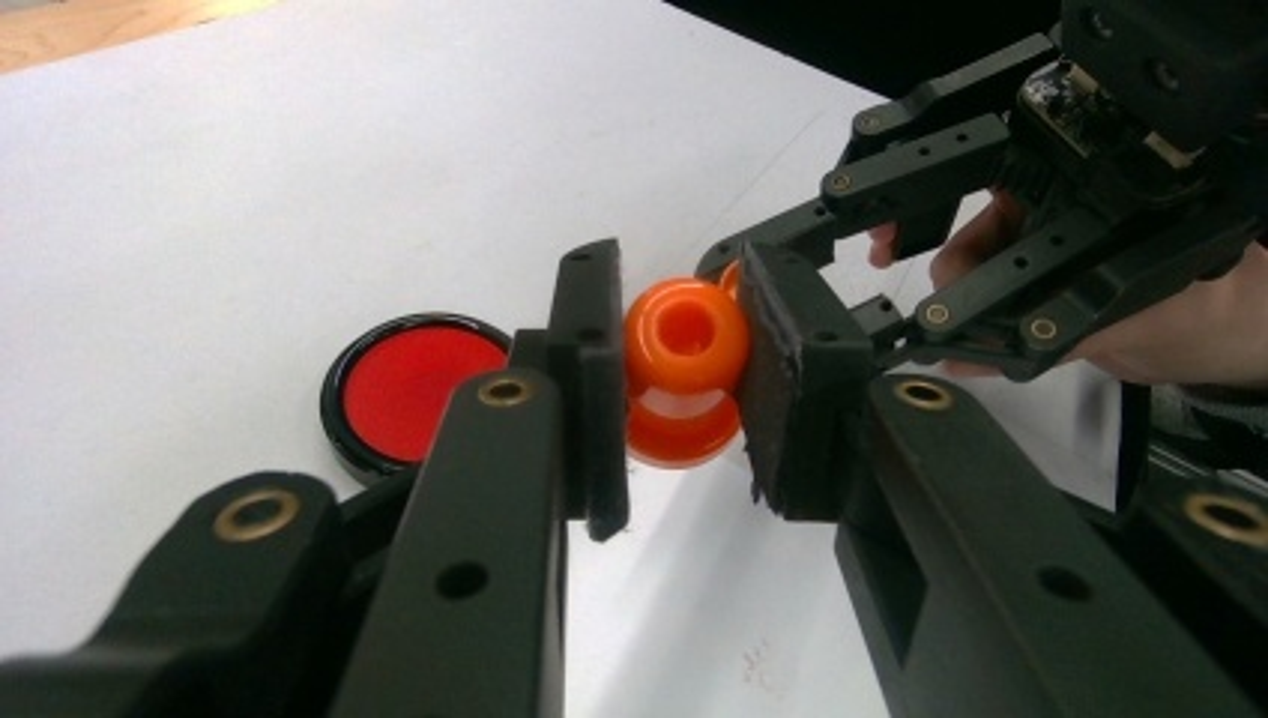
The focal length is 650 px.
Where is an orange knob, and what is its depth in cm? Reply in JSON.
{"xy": [683, 321], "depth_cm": 10.3}
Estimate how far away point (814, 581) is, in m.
0.205
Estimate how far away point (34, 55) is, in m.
0.328
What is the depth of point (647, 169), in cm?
33.7
